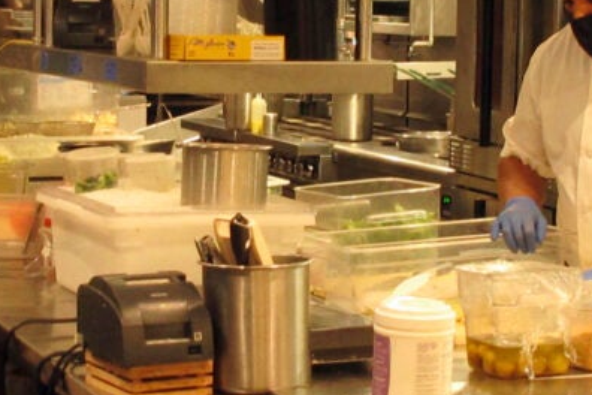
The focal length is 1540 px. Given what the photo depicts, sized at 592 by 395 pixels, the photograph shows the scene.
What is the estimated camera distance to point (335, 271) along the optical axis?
339 cm

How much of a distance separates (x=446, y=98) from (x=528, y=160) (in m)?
3.91

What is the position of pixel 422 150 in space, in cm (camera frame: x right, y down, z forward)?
(58, -22, 712)

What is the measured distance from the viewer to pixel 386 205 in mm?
3686

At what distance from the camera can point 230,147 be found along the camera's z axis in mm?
3535

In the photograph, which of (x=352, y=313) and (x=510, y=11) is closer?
(x=352, y=313)

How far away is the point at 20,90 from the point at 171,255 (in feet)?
8.69

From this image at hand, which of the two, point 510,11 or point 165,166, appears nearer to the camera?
point 165,166

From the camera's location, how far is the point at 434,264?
136 inches

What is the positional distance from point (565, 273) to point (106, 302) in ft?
2.96

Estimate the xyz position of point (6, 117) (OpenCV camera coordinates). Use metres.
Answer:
(-1.11, -0.31, 5.88)

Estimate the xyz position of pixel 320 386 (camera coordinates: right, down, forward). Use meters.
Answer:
(0.05, 0.35, 2.88)

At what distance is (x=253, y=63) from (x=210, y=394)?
0.84 m

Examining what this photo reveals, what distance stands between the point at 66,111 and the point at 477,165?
167 cm

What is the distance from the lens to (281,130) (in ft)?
26.3

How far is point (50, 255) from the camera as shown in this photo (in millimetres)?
4194

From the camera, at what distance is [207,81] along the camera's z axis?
3.32 metres

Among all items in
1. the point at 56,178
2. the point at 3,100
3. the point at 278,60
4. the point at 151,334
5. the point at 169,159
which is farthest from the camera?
the point at 3,100

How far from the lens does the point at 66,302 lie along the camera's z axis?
152 inches

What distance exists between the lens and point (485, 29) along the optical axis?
6223 mm

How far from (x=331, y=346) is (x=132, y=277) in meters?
0.40

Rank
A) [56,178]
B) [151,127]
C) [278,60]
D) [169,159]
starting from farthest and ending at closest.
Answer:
1. [151,127]
2. [56,178]
3. [169,159]
4. [278,60]
